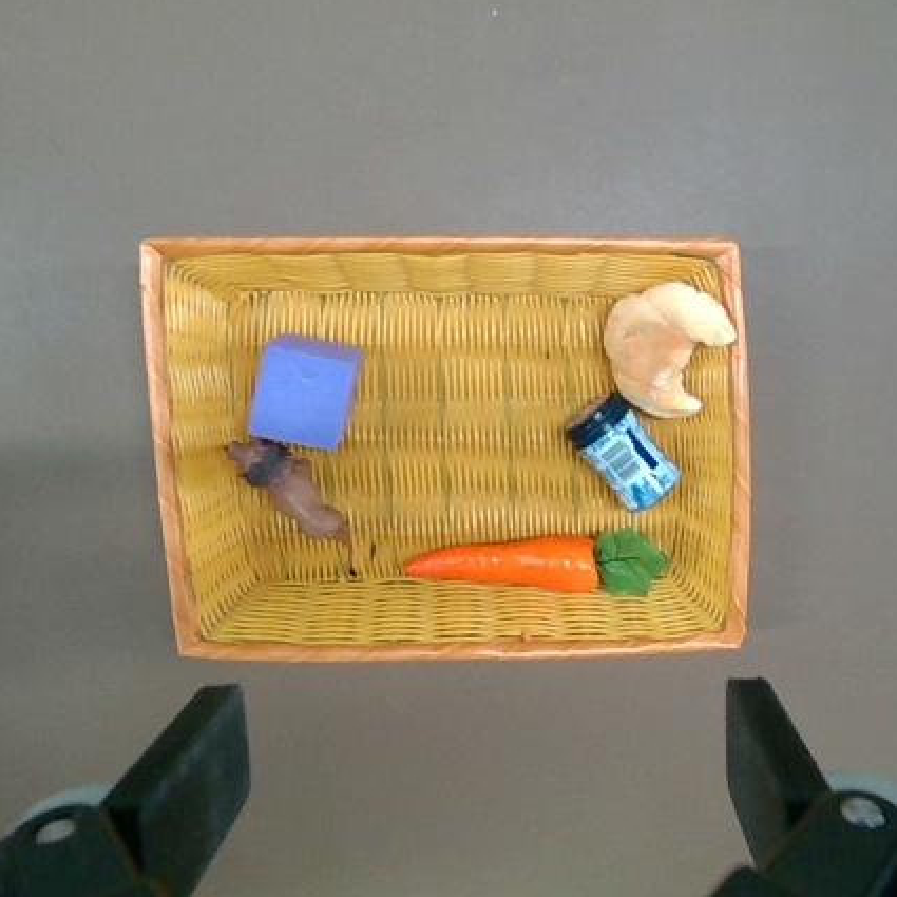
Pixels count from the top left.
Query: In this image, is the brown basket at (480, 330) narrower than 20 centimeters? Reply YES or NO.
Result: NO
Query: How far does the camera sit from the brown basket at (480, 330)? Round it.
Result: 0.60 meters
